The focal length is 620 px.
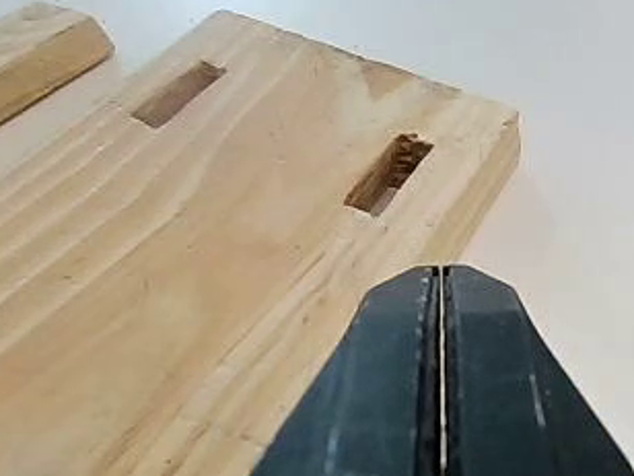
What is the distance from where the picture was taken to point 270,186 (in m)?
0.205

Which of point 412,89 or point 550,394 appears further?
point 412,89

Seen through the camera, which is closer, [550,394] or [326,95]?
[550,394]

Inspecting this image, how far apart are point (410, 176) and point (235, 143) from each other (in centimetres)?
6.1

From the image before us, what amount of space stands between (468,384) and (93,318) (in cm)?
13.7

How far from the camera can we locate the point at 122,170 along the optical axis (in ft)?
0.712

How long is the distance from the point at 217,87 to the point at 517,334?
19.1 centimetres

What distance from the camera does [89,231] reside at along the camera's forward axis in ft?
0.660

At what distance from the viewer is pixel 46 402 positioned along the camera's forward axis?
6.52 inches

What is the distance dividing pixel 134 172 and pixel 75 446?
0.092 metres

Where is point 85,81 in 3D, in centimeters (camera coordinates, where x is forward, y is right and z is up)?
(29.2, -9.6, 6.6)

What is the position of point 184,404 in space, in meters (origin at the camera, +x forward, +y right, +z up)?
(0.159, -0.032, -0.041)

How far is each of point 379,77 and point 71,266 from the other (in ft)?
0.396

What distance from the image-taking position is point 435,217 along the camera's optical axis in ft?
0.616

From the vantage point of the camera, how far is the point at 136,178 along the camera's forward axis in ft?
0.702

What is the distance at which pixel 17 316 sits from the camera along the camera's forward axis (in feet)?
0.604

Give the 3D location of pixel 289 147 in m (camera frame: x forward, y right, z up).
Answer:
(0.215, -0.009, 0.030)

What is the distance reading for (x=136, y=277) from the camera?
0.614 ft

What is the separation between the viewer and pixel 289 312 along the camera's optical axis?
0.172 meters

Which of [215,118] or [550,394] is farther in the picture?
[215,118]
